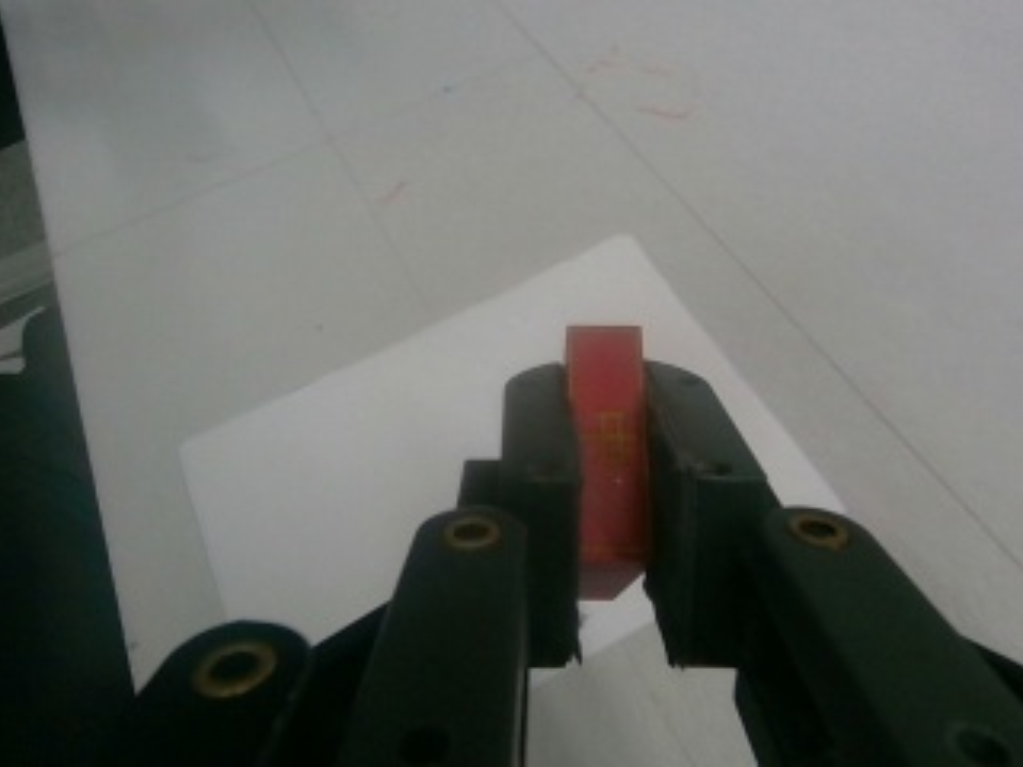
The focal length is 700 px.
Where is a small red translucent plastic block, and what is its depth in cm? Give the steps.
Location: (602, 359)
Opposite edges: (603, 326), (613, 594)
Size in pixels = √((613 - 603)² + (594 - 326)²) = 268 px
Actual size ≈ 4.0 cm
Depth = focal length · actual size / size in pixels = 700 · 4.0 / 268 = 10.4 cm
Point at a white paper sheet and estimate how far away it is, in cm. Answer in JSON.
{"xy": [321, 474], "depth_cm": 19.2}
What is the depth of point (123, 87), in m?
0.287
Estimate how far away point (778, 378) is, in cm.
19.4
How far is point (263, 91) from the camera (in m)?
0.279
